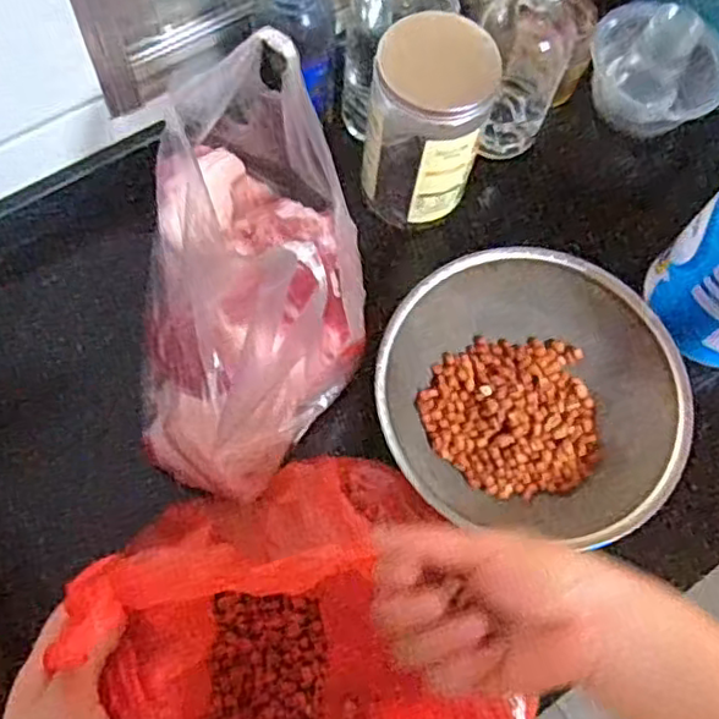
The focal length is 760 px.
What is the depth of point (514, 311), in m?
0.59
